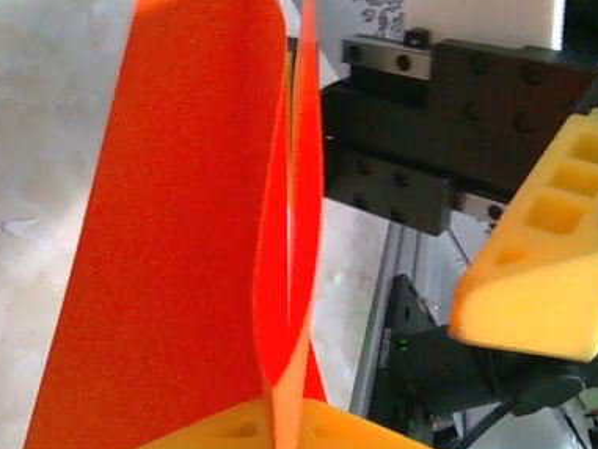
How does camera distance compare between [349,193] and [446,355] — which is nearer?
[349,193]

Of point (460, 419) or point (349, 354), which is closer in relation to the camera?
point (349, 354)

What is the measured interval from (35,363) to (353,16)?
0.53 m

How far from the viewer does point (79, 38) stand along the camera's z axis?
30.2 cm

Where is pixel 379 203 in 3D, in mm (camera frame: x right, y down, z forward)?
(29, -8, 230)

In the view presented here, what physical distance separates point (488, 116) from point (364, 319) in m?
0.29

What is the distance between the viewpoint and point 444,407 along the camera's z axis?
1.438 ft

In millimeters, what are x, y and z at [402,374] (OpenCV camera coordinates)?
(73, 106, 445)

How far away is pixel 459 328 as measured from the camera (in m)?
0.13

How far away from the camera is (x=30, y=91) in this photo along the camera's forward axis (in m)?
0.26

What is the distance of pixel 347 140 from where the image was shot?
22.8cm

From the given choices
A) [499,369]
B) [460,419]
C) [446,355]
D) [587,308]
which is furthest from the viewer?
[460,419]

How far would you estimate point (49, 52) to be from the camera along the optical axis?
279 mm

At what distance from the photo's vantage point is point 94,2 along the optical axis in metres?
0.32

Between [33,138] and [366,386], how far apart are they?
0.887 feet

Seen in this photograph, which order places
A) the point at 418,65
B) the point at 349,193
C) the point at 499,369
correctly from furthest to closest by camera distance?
the point at 499,369 → the point at 349,193 → the point at 418,65

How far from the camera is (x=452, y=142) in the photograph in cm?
20.3

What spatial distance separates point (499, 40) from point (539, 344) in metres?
0.10

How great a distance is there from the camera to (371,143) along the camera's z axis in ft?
0.73

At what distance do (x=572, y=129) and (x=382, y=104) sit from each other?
77 mm

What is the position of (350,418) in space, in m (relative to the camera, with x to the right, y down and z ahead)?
(0.007, 0.026, 0.085)

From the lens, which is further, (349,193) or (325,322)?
(325,322)

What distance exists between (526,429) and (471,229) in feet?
0.77
